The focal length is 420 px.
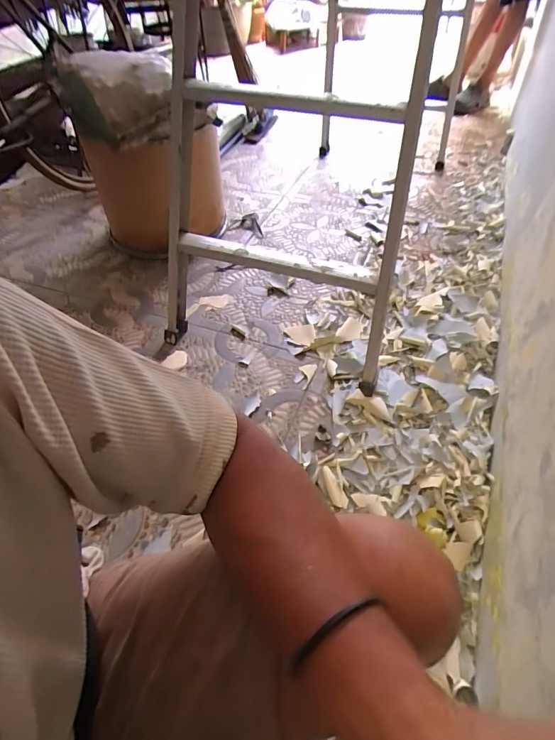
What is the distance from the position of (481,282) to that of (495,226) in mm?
311

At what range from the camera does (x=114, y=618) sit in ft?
1.26

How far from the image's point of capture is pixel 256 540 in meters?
0.28

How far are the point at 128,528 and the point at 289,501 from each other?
598 mm

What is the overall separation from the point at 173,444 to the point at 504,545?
589 mm

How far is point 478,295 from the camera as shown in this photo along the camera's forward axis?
3.791 feet

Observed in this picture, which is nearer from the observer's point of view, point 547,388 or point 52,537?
point 52,537

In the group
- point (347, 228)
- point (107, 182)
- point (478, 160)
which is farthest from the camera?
point (478, 160)

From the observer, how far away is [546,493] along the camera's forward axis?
531 mm

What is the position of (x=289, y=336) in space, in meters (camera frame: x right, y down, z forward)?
(0.033, -0.088, 1.094)

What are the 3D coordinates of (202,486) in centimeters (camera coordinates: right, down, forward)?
(-5.6, 8.8, 31.3)

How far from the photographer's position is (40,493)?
233 millimetres

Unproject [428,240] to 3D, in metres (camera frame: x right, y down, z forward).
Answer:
(0.506, -0.435, 1.401)

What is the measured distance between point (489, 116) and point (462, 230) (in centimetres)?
112.7

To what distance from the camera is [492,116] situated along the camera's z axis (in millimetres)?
2067

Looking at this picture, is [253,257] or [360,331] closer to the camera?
[253,257]

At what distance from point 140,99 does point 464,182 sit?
126.5cm

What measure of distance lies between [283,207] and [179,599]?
1.45 metres

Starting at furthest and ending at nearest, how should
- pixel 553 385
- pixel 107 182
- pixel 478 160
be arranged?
pixel 478 160 → pixel 107 182 → pixel 553 385

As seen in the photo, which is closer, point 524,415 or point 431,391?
point 524,415

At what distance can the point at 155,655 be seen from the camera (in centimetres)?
34.1

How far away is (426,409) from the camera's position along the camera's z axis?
3.014ft

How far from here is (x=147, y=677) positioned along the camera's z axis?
334 millimetres
